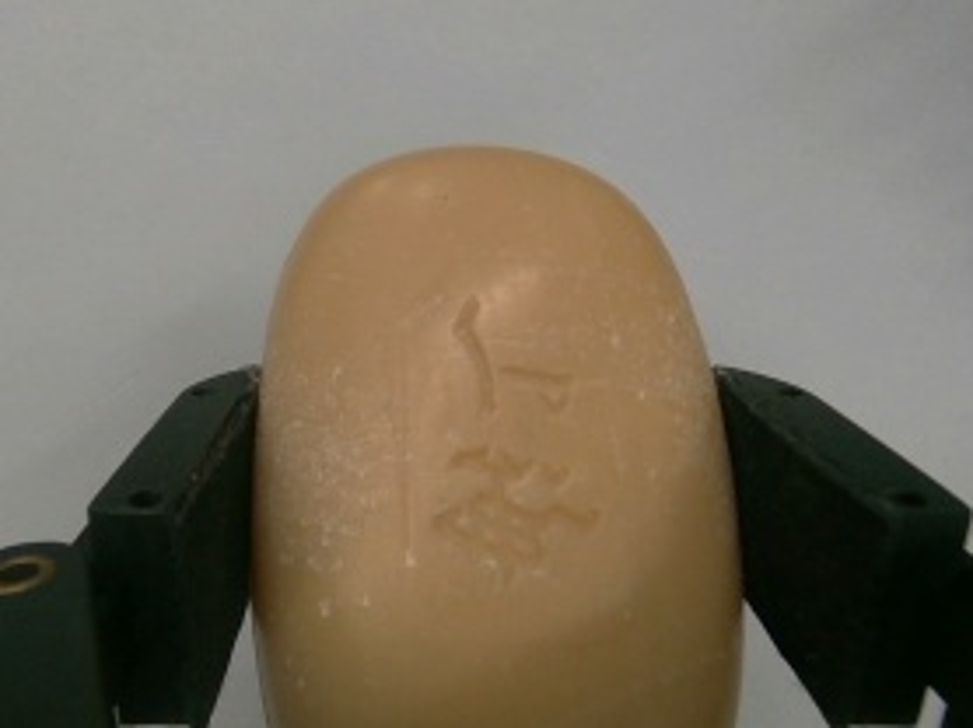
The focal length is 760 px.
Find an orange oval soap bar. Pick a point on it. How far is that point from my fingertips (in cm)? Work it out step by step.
Where the fingertips would meet: at (471, 428), depth ≈ 11.4 cm
Orange oval soap bar: at (495, 561), depth ≈ 7.3 cm
Ahead = object depth - fingertip depth = 7.3 - 11.4 = -4.1 cm
Right of the fingertips ≈ -0.1 cm
Down from the fingertips ≈ 1.0 cm
Straight-line distance = √(ahead² + right² + down²) = √((-4.1)² + (-0.1)² + 1.0²) = 4.2 cm
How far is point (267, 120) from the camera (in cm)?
22.1
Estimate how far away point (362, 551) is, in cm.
7.5
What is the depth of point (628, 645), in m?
0.072
